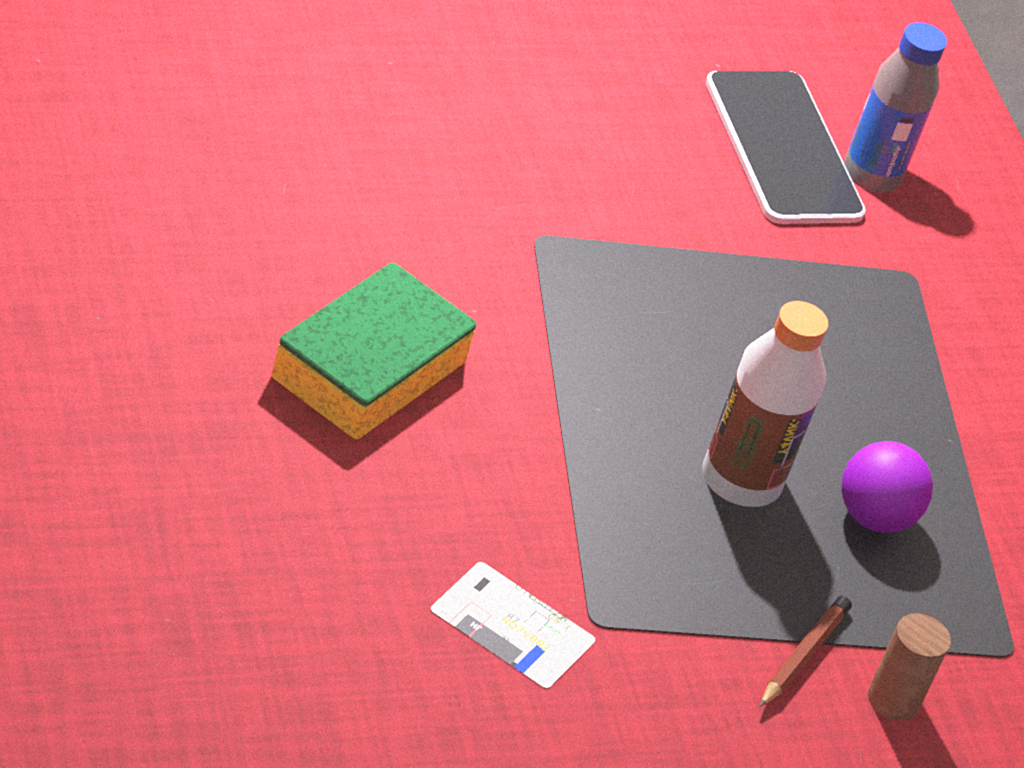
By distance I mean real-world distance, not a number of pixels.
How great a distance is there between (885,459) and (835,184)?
319 millimetres

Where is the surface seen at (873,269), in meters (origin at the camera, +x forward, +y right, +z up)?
(2.233, 0.246, 0.078)

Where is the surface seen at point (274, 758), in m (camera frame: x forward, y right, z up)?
(1.821, -0.132, -0.208)

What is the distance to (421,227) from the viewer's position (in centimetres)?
216.4

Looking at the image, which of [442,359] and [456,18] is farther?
[456,18]

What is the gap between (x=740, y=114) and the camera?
7.583 ft

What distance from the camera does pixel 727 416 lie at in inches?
79.30

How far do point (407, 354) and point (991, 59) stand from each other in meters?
1.77

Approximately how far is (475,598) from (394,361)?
168 millimetres

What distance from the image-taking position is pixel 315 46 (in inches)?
89.53

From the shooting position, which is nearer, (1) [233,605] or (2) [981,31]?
(1) [233,605]

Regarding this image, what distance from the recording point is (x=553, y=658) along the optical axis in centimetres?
191.8

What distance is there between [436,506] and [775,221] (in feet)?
1.28

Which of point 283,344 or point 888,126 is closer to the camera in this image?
point 283,344

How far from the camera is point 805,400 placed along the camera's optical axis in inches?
78.03

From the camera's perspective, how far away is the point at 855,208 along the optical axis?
226.5 cm

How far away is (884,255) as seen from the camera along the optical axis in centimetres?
224.9
